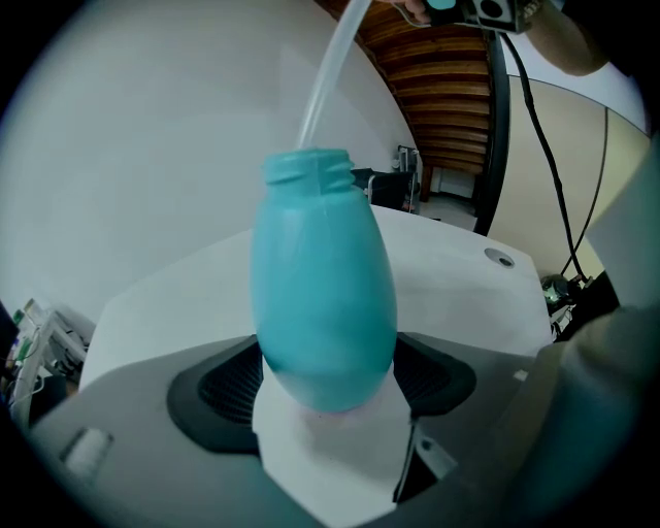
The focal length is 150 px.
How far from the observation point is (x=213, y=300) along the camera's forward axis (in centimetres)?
18.3

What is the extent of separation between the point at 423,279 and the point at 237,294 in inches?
9.80

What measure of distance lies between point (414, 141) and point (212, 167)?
3028 mm

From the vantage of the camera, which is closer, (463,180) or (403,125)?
(403,125)

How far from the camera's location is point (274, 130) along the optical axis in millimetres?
841

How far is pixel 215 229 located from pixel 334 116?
1.33m

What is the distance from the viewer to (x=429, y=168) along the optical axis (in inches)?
105.32

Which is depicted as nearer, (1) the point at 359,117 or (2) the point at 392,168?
(1) the point at 359,117

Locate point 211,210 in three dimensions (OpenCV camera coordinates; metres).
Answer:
(-0.731, -0.306, 0.803)

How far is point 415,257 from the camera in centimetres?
22.7

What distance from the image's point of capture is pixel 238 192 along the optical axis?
0.87 meters

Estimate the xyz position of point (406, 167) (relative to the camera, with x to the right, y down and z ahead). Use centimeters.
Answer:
(102.9, -124.8, 178.9)

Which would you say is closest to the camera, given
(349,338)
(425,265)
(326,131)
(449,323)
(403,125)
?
(349,338)

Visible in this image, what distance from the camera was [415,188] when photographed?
6.917 feet

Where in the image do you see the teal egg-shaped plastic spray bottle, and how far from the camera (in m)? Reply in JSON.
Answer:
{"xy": [325, 299], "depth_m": 0.051}

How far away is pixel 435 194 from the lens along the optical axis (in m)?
3.26

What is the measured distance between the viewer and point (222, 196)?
32.01 inches

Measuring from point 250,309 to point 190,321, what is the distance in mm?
88
